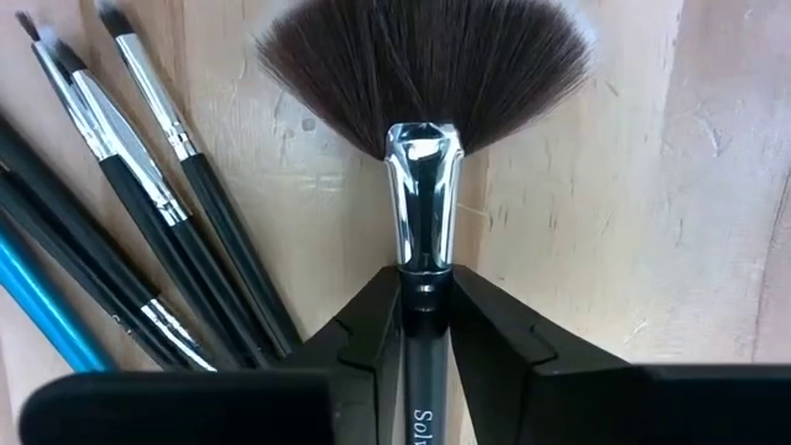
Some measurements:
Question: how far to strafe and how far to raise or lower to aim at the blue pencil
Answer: Left 9.8 cm, down 0.1 cm.

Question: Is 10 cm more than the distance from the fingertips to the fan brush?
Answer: Yes.

